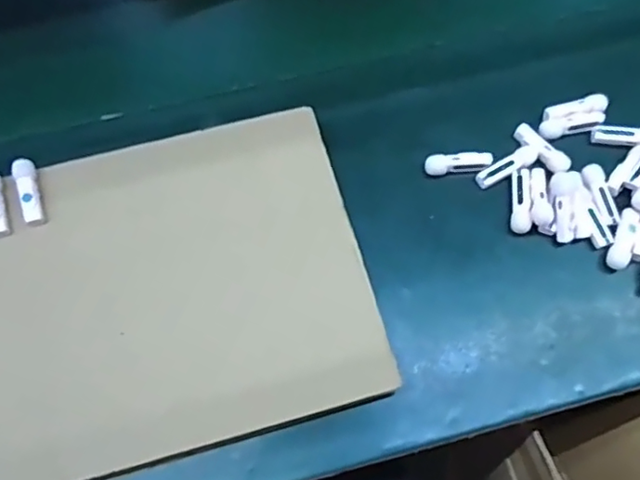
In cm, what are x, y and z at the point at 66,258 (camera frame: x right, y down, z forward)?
(-23.2, 1.8, 51.6)

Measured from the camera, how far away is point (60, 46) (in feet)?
2.232

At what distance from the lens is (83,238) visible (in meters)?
0.522

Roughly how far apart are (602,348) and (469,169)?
21.4 centimetres

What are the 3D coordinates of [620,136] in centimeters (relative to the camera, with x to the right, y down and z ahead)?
(30.6, -10.4, 58.6)

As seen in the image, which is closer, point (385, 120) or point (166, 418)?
point (166, 418)

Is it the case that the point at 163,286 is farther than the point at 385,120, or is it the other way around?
the point at 385,120

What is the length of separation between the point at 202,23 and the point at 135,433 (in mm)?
522

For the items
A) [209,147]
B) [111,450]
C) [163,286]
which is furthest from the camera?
[209,147]

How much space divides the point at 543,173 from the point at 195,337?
0.371 meters

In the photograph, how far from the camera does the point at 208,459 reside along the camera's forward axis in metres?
0.480

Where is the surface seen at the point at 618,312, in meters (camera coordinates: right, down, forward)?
(0.284, 0.070, 0.533)

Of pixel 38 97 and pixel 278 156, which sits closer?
pixel 278 156

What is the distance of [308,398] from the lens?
486 millimetres

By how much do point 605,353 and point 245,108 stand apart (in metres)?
0.426

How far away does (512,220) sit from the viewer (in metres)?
0.554

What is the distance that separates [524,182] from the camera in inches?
22.17

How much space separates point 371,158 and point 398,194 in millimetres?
47

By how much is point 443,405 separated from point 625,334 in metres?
0.188

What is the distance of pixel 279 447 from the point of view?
486 mm

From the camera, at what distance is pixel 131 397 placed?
473mm

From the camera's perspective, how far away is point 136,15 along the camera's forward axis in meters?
0.726

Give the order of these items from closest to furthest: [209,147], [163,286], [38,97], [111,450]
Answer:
1. [111,450]
2. [163,286]
3. [209,147]
4. [38,97]
